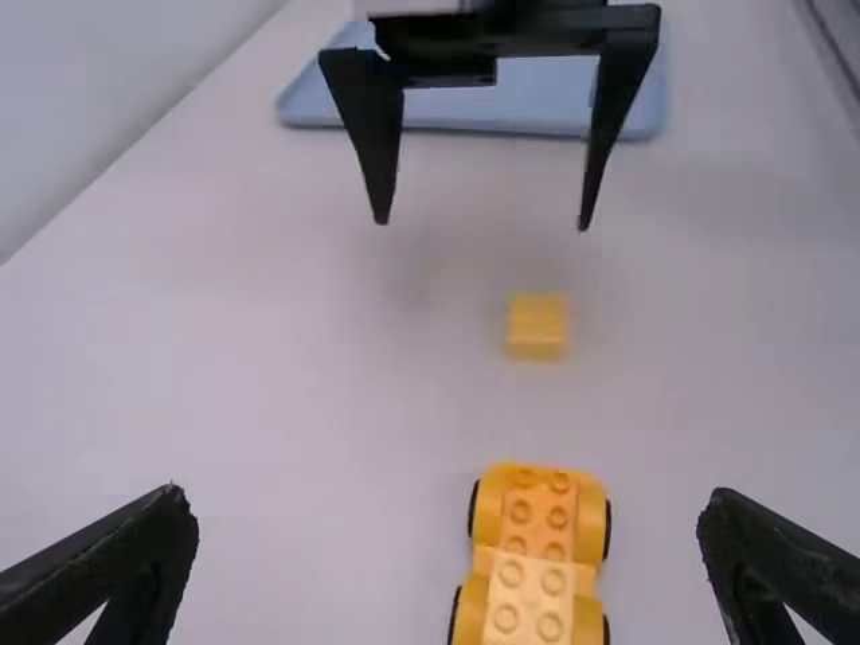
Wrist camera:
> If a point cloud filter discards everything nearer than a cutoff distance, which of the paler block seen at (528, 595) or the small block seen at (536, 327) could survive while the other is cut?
the small block
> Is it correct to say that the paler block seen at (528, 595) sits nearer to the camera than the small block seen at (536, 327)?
yes
